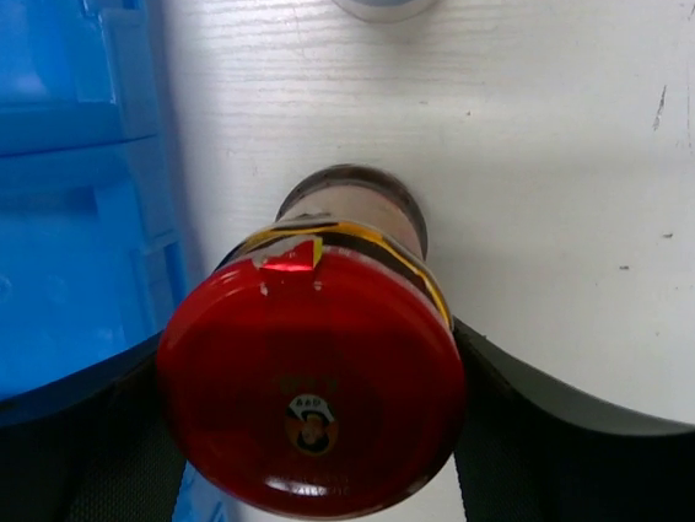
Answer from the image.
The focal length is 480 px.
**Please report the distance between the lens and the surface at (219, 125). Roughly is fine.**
216 mm.

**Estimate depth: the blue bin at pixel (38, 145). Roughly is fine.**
146 mm.

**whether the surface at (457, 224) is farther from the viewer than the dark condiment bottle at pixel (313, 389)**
Yep.

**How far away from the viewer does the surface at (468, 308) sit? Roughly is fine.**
234 mm.

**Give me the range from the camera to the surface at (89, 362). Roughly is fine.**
262 mm.

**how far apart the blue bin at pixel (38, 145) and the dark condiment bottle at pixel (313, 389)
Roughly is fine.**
118 mm.

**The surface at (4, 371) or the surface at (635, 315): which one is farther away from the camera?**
The surface at (4, 371).

